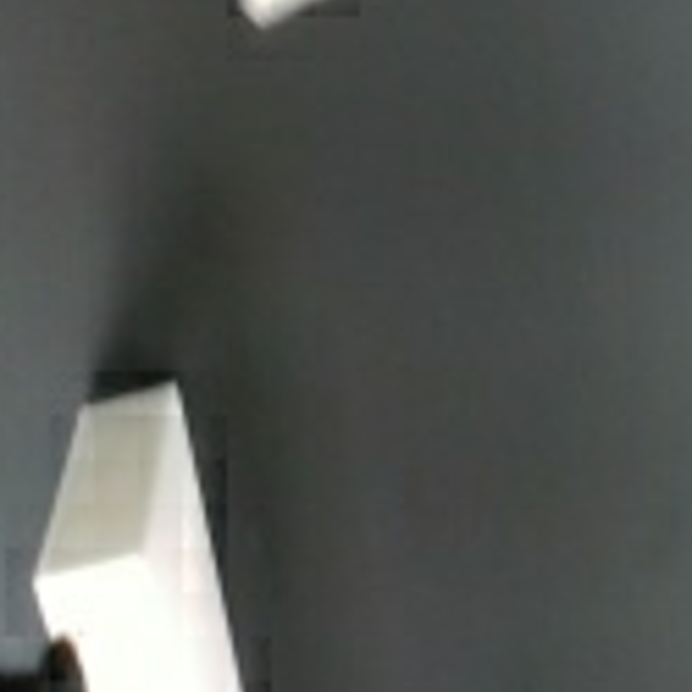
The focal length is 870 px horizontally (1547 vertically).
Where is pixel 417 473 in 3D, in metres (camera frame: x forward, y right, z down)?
(0.198, 0.016, 0.016)

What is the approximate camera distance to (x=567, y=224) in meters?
0.18

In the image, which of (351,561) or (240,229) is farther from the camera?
(351,561)

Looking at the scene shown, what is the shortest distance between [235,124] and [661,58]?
0.08m

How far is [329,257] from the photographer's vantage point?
18.1cm

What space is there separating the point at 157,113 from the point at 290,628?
3.13 inches

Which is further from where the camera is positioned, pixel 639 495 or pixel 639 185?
pixel 639 495

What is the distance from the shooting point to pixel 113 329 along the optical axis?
189mm

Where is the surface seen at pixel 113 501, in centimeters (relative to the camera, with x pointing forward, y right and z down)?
(17.8, -4.6, 1.7)

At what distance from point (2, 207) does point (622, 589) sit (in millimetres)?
145

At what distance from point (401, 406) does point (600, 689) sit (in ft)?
0.23

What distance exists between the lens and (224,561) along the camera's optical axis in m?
0.21

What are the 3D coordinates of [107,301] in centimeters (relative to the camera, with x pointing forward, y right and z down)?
(18.7, -4.9, -0.5)

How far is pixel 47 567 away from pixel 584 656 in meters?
0.12

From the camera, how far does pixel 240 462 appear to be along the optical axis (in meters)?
0.20

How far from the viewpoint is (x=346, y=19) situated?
0.17 m

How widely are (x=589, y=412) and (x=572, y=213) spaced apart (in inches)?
1.15

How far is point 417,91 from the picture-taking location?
0.17m

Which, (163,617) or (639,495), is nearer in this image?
(163,617)

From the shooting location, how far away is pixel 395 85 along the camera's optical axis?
6.63 inches

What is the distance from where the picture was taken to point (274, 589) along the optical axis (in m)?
0.21
